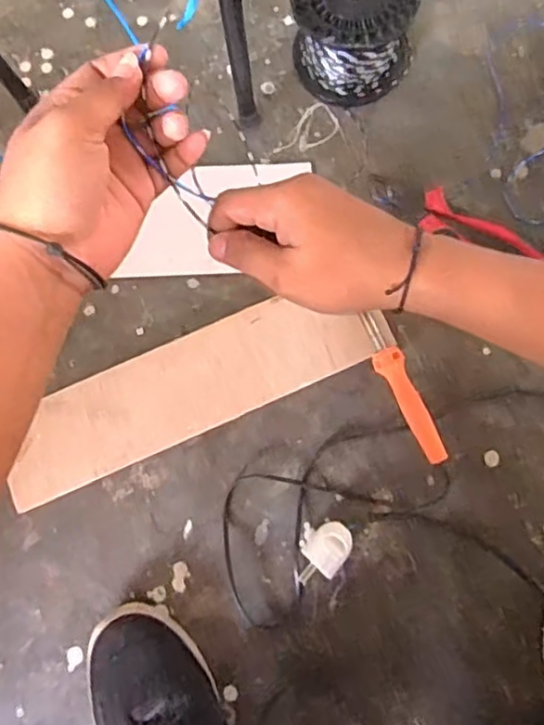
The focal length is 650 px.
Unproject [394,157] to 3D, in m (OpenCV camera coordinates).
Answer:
(0.132, -0.223, 0.674)

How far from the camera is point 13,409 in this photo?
0.292 meters

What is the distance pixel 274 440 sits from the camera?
671 millimetres

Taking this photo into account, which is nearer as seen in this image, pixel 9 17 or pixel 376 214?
pixel 376 214

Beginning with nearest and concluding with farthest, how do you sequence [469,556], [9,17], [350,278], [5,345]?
[5,345]
[350,278]
[469,556]
[9,17]

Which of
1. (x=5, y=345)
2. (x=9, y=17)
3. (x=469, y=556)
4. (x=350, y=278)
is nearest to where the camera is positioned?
(x=5, y=345)

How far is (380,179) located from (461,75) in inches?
6.47

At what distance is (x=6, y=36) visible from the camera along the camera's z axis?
713 mm

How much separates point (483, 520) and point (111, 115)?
0.516m

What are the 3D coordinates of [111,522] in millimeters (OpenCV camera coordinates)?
(-155, 148, 674)

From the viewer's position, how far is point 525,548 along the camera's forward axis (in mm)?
655

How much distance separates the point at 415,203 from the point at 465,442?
0.243 metres

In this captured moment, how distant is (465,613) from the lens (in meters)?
0.648

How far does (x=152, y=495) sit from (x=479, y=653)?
33.0 centimetres

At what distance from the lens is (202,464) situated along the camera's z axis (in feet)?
2.193

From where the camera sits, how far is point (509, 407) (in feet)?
2.188

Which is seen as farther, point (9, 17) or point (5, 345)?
point (9, 17)

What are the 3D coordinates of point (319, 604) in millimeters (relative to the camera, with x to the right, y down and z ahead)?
(45, 216, 656)

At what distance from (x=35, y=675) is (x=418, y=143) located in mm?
643

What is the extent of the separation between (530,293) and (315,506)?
0.391 m

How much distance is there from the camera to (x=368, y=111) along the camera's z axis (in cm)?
67.7

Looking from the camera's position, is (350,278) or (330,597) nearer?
(350,278)

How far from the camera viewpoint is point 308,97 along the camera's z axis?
691 millimetres
